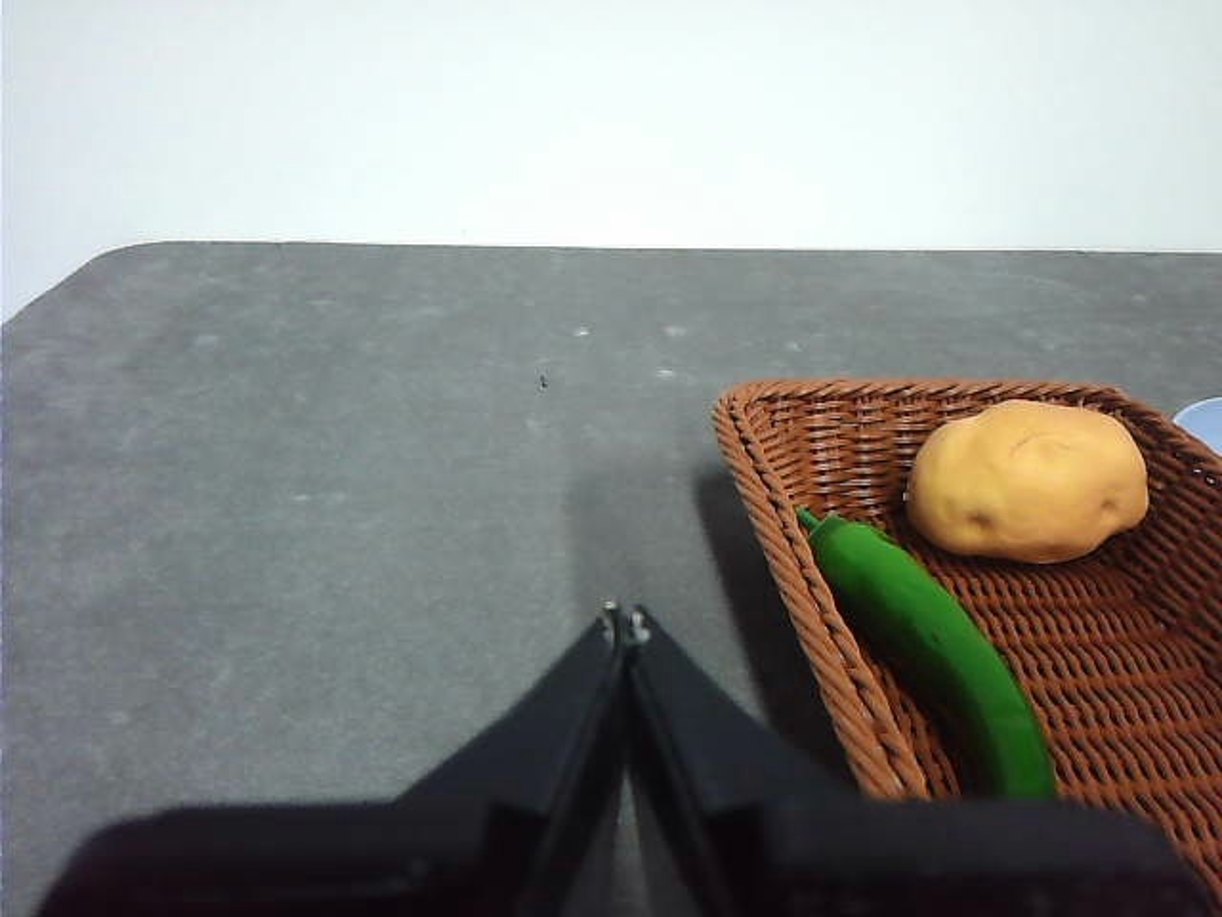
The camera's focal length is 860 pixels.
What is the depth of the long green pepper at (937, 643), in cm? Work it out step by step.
Physical size: about 3.0 cm
Edge pixels: (898, 674), (969, 619)
Size in the image = sqrt((969 - 898)^2 + (674 - 619)^2) = 90 px
Distance from the camera = focal length * physical size / size in the image = 860 * 3.0 / 90 = 28.7 cm
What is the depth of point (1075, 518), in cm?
32.7
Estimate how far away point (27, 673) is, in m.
0.295
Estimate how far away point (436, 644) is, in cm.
31.7
